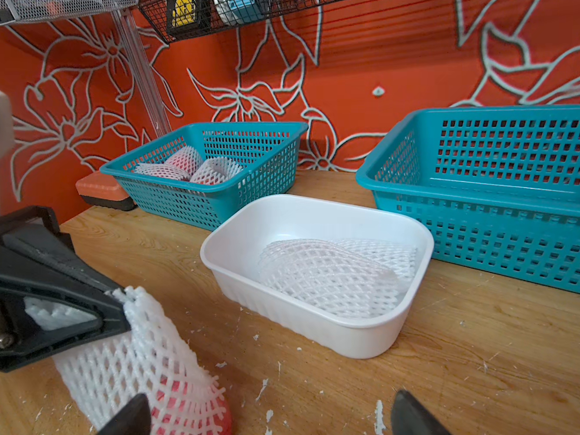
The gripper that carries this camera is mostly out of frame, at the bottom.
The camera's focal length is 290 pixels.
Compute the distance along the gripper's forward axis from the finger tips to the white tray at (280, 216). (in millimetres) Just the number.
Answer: 355
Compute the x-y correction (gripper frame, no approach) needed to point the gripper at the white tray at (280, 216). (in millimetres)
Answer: 8 to the right; 80 down
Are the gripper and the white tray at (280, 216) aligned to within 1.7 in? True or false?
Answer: False.
